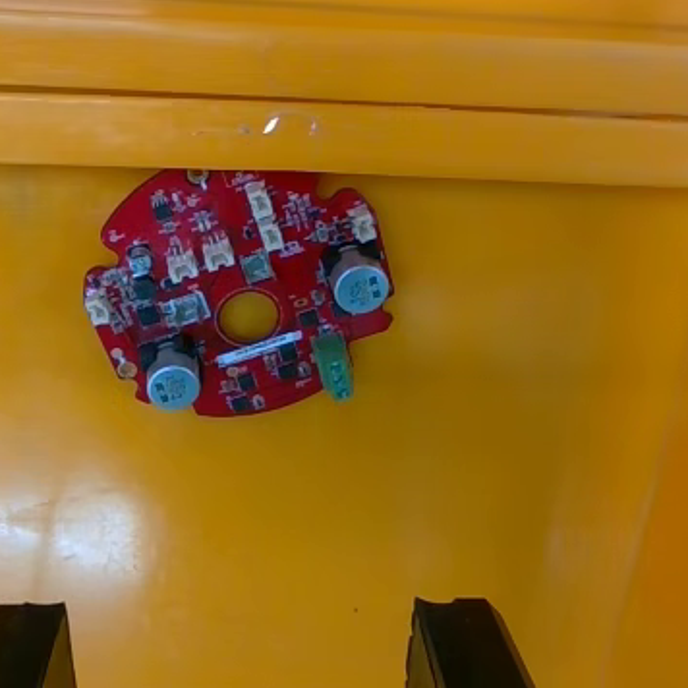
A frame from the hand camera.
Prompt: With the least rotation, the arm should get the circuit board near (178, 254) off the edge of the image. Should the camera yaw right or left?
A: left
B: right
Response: B: right

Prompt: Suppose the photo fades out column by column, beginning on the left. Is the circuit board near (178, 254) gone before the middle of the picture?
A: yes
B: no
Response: A: yes

